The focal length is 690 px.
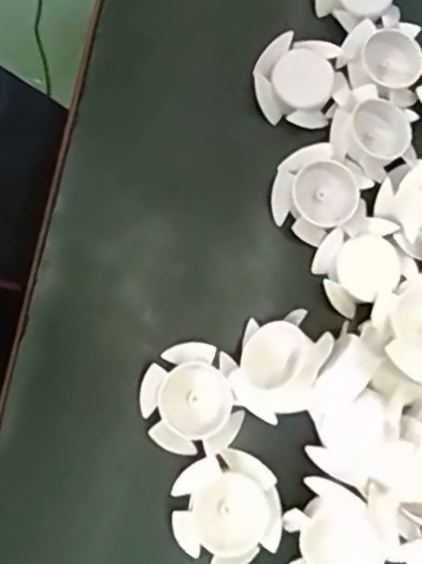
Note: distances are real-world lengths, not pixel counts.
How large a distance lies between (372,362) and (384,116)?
105 millimetres

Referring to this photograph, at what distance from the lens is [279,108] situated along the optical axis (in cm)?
29.0

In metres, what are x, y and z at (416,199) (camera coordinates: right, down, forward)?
(0.084, -0.034, 0.282)

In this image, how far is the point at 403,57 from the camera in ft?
0.988

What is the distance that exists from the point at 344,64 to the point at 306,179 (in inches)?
2.15

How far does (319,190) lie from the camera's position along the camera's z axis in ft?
0.962

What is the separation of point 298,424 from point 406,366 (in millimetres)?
48

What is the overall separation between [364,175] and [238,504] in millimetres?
138

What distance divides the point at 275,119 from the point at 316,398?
11.6 cm

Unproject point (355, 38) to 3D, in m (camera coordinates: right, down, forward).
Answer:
(0.064, -0.106, 0.292)

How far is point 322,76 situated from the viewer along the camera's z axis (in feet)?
0.941

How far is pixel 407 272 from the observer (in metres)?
0.293

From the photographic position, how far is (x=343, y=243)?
0.287m

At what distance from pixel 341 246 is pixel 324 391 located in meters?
0.059

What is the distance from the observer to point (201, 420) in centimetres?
28.8

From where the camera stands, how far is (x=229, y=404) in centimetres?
27.8

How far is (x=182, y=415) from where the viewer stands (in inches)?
11.39

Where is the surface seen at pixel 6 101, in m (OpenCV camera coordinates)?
(-0.151, -0.133, 0.496)
